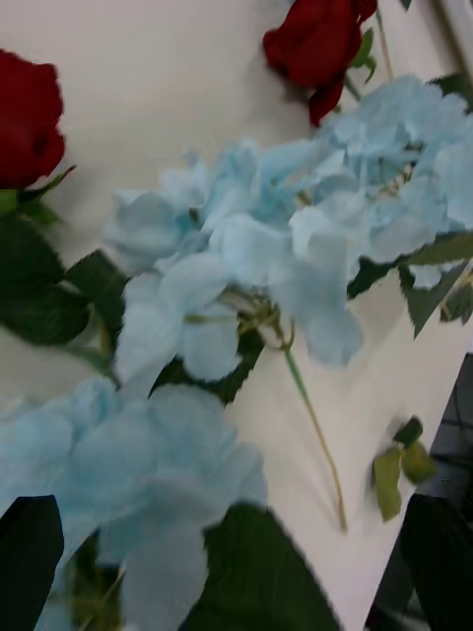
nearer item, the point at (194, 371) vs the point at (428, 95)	the point at (194, 371)
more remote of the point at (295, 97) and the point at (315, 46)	the point at (295, 97)
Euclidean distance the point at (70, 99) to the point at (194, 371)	172 millimeters
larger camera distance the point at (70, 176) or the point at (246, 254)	the point at (70, 176)
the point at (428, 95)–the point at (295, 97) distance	106 millimeters
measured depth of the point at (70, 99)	215 millimeters
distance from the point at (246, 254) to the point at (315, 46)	219 millimeters
